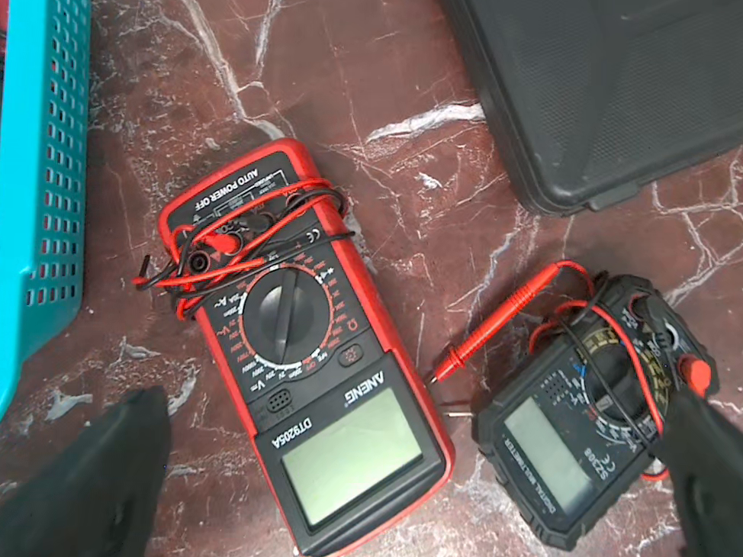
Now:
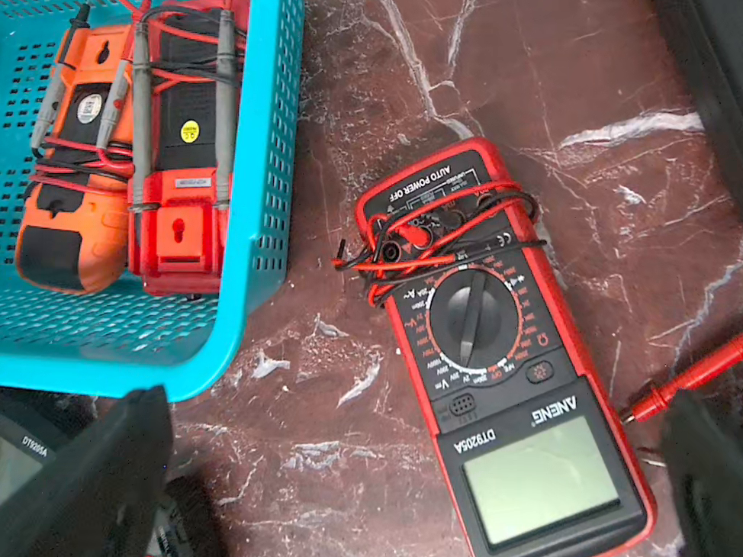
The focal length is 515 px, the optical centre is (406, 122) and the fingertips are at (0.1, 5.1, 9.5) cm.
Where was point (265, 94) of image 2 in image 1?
[33, 106]
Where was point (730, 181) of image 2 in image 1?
[505, 162]
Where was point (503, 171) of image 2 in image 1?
[312, 169]
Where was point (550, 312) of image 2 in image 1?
[358, 298]
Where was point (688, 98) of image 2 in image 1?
[472, 91]
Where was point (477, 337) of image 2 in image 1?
[291, 333]
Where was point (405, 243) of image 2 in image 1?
[213, 252]
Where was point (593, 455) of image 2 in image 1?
[399, 421]
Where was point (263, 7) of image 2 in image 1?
[26, 7]
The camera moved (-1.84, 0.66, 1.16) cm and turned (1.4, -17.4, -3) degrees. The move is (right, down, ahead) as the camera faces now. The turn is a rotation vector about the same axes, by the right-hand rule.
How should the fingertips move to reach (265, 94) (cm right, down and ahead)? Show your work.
In image 1: (33, 106)
Lens distortion: small
With the camera's turn undone = (33, 106) rotated by (-1.4, 17.4, 3) degrees = (234, 107)
Disparity in x = 234 − 265 = -31 px
Pixels from centre = 234 − 406 = -172 px
Depth = (focal length × move right − pixels from centre × move ahead) / disparity = (515 × (-1.84) − (-172) × 1.16) / (-31) = (-947.6 − (-199.52)) / (-31) = -748.08 / (-31) = 24.1 cm
Right of the camera = (x − centre x) × depth / focal length = (265 − 406) × 24.1 / 515 = -6.6 cm
Down from the camera = (y − centre y) × depth / focal length = (94 − 122) × 24.1 / 515 = -1.3 cm
From the fingertips = (right, down, depth) − fingertips = (-6.6, -1.3, 24.1) − (0.1, 5.1, 9.5) = (-6.7, -6.4, 14.6) cm
Would the fingertips close on that exact spot? no
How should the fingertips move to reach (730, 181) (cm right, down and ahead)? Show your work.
In image 1: (505, 162)
Lens distortion: small
With the camera's turn undone = (505, 162) rotated by (-1.4, 17.4, 3) degrees = (681, 190)
Disparity in x = 681 − 730 = -49 px
Pixels from centre = 681 − 406 = 275 px
Depth = (focal length × move right − pixels from centre × move ahead) / disparity = (515 × (-1.84) − 275 × 1.16) / (-49) = (-947.6 − 319) / (-49) = -1266.6 / (-49) = 25.8 cm
Right of the camera ≈ 16.2 cm
Down from the camera ≈ 2.8 cm
From the fingertips = (right, down, depth) − fingertips = (16.2, 2.8, 25.8) − (0.1, 5.1, 9.5) = (16.1, -2.3, 16.3) cm
Would the fingertips close on that exact spot? no
